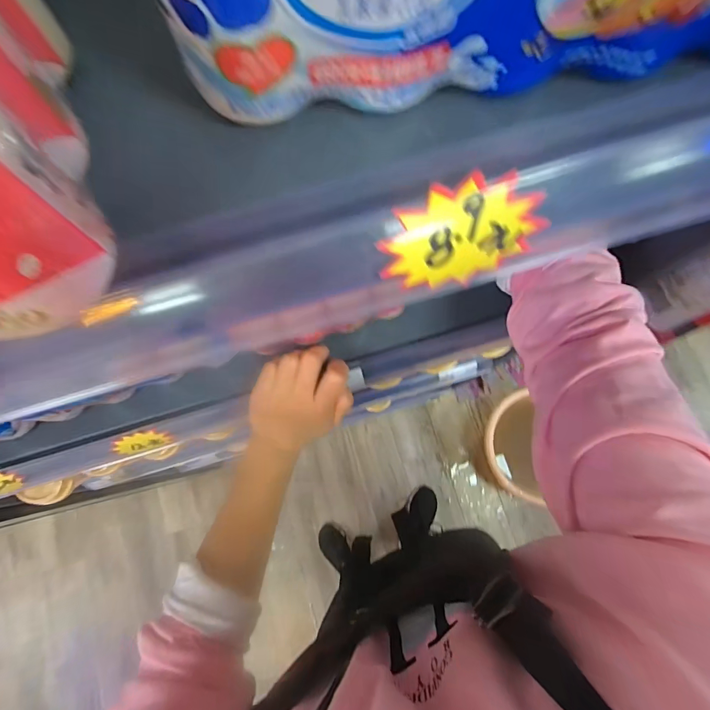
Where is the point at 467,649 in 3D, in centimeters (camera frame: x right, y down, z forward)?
(6.8, 17.9, 24.0)

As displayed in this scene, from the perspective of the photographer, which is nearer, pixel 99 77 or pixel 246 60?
pixel 246 60

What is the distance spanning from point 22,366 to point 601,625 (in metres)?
0.30

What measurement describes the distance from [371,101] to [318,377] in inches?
10.13

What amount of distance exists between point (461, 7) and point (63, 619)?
1850 millimetres

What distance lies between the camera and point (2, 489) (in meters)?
0.41

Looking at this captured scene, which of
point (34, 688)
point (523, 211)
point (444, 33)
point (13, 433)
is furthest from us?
point (34, 688)

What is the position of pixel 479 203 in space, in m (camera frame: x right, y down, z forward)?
(0.045, -0.054, 0.142)

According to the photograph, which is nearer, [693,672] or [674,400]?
[693,672]

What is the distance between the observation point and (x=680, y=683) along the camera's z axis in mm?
161

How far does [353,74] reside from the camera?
0.12 m

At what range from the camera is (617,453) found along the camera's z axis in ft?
0.78

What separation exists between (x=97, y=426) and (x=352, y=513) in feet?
3.78

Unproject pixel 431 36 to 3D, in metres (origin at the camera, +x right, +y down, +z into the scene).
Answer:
(0.022, -0.092, 0.114)

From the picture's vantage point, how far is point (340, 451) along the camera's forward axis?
57.56 inches

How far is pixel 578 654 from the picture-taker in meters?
0.19

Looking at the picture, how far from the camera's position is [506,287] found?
36.6 centimetres

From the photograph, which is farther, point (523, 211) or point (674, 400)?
point (674, 400)

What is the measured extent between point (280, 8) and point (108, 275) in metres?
0.08

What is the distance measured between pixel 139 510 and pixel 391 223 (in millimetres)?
1637

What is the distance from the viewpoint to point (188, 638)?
0.31 meters

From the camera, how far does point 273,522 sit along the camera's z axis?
0.39 m

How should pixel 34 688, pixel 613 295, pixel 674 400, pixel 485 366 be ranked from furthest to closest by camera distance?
1. pixel 34 688
2. pixel 485 366
3. pixel 613 295
4. pixel 674 400
